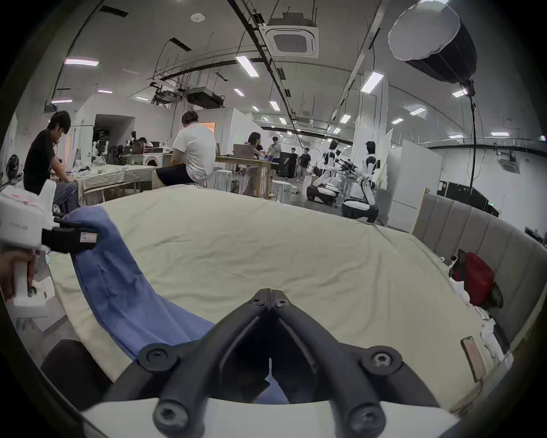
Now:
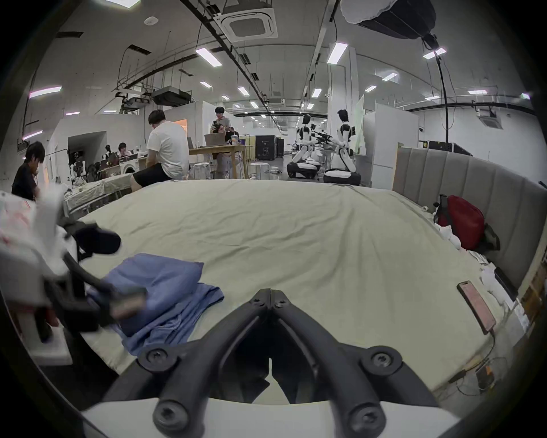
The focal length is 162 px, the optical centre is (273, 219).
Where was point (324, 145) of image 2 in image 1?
[347, 173]
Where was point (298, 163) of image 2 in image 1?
[319, 188]
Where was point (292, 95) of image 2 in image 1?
[320, 117]
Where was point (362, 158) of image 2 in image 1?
[382, 192]
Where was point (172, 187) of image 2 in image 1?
[195, 193]
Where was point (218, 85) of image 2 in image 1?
[251, 95]
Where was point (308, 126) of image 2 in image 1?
[334, 151]
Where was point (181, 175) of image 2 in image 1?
[204, 180]
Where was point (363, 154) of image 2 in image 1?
[384, 188]
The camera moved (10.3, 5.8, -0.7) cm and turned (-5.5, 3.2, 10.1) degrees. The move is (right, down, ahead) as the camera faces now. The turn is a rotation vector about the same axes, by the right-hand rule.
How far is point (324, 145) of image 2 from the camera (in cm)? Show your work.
In image 1: (347, 173)
Lens distortion: too large to triangulate
Depth by eye ≈ 346.5 cm
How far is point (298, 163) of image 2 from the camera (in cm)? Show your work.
In image 1: (319, 188)
Lens distortion: small
Without the rotation = (319, 188) rotated by (5.5, -3.2, -10.1) degrees = (303, 165)
Parallax in x = 303 − 298 = 5 px, too small to triangulate
Depth by eye ≈ 362.2 cm
